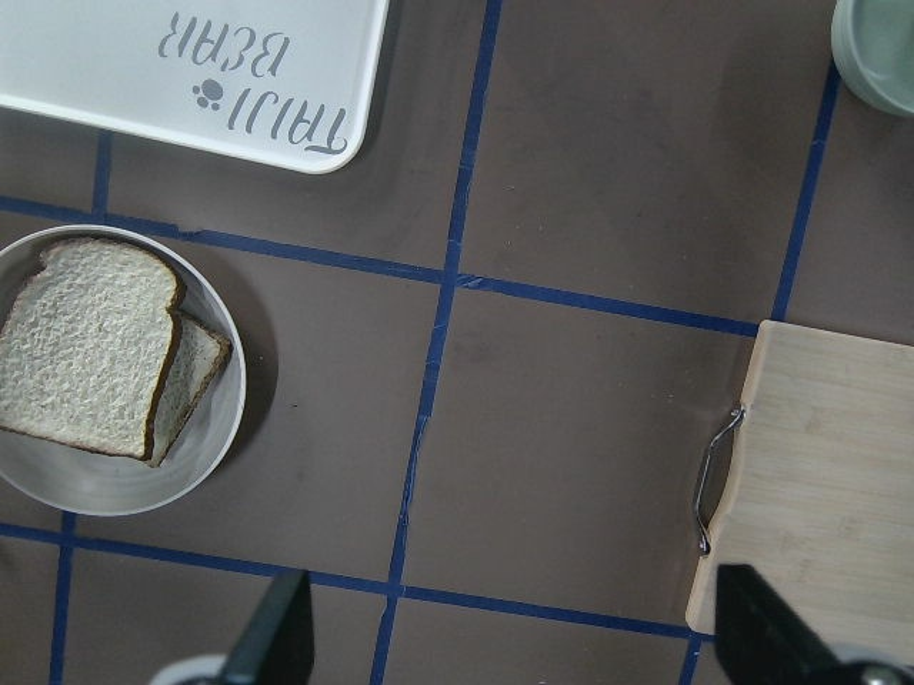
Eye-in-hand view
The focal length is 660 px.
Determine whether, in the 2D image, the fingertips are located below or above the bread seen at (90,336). below
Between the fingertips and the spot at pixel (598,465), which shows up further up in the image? the spot at pixel (598,465)
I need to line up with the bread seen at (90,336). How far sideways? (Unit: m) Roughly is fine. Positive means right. -0.26
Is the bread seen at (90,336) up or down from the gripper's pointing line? up
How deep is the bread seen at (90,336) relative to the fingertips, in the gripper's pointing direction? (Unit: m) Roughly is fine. 0.28
